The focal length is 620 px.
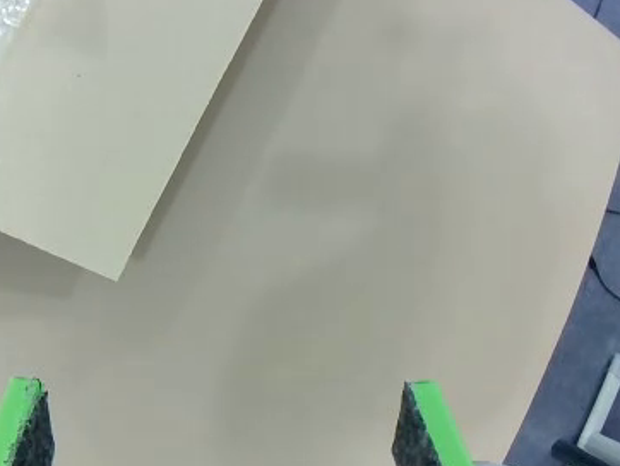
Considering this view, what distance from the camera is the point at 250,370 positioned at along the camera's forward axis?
0.443 meters

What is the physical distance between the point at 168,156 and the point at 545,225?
32.0cm

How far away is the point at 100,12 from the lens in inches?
13.00

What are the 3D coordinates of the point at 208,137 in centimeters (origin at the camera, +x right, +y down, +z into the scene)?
(-7.2, -6.8, 43.3)

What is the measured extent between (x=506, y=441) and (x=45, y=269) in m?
0.400

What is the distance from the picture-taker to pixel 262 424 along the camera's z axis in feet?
1.463

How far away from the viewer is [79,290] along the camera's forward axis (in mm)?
411

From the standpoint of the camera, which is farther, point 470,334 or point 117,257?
point 470,334

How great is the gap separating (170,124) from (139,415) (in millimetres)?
208

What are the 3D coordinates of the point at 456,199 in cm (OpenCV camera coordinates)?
(11.7, -2.6, 48.4)

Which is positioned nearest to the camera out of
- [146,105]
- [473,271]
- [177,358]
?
[146,105]

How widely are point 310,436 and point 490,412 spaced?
6.21 inches

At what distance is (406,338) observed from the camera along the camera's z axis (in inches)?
18.68

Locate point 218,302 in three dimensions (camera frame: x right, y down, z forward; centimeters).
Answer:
(-6.5, 4.9, 43.6)

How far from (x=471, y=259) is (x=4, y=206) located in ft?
1.142

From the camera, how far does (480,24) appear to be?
491mm

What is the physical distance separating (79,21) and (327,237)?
0.761 ft

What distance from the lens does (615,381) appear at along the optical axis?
153.0 centimetres

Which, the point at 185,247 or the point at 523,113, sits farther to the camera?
the point at 523,113

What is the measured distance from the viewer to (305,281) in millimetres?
453

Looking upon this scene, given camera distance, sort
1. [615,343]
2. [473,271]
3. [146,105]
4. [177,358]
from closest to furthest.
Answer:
[146,105] → [177,358] → [473,271] → [615,343]

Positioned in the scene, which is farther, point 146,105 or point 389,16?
point 389,16

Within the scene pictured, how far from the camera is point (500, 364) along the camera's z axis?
1.633 ft
